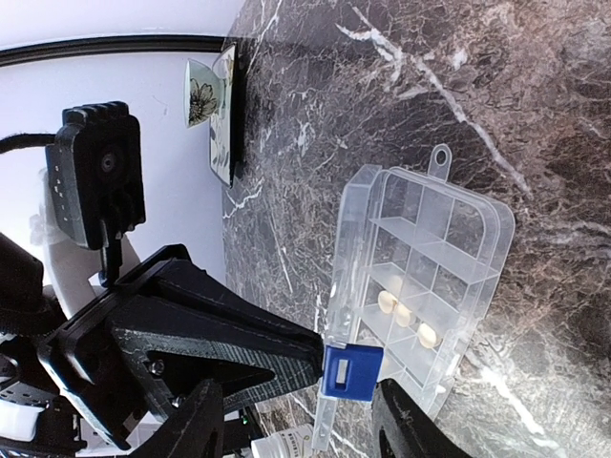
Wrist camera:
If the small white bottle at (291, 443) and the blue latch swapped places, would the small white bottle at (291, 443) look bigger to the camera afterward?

yes

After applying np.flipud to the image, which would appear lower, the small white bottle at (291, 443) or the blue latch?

the blue latch

